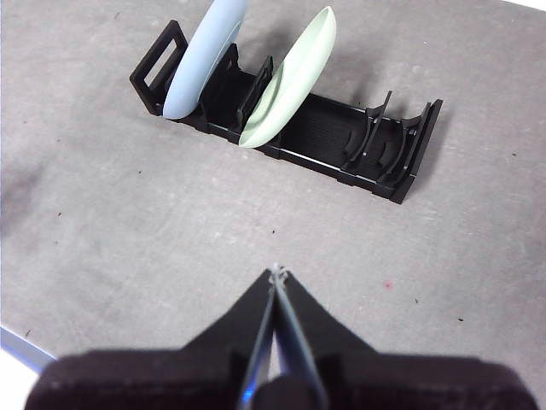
Tell me the distance between the rack at (341,128) and the blue plate at (200,60). Measure in mm. No need to be exact. Leave out the unit.
225
What's the camera depth reading for the rack at (341,128)? Measure in mm. No need to be exact. Leave out the unit.
561
Can you tell how far the blue plate at (200,60) is from the camera? Measure in mm. No need to be exact. Leave out the unit.
434
How far into the scene is pixel (385,121), counting from the camera? Measure in mm. No need to be exact. Leave out the unit.
549
whether pixel (354,21) is farther from the viewer than pixel (416,300)
Return a boolean.
True
What depth would a depth sensor at the camera report for pixel (187,60)? Measure in mm. No need to be exact. Leave out the unit.
430
